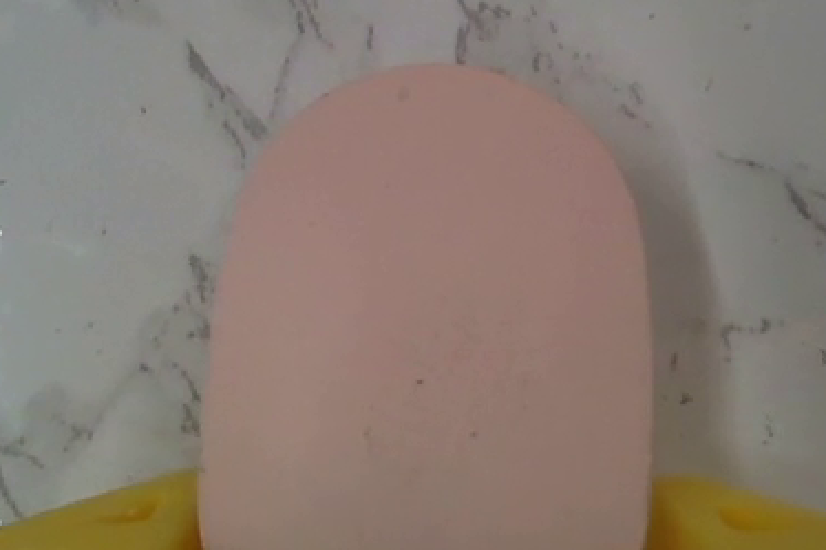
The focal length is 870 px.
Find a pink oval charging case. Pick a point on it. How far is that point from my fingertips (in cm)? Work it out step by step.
Where the fingertips would meet: pixel (438, 510), depth ≈ 9.3 cm
Pink oval charging case: pixel (427, 480), depth ≈ 7.7 cm
Forward = object depth - fingertip depth = 7.7 - 9.3 = -1.6 cm
Right of the fingertips ≈ -0.1 cm
Down from the fingertips ≈ -0.9 cm
Total distance = √(forward² + right² + down²) = √((-1.6)² + (-0.1)² + (-0.9)²) = 1.8 cm
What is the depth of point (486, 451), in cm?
7.8
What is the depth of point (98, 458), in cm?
9.8
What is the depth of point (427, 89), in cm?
9.0
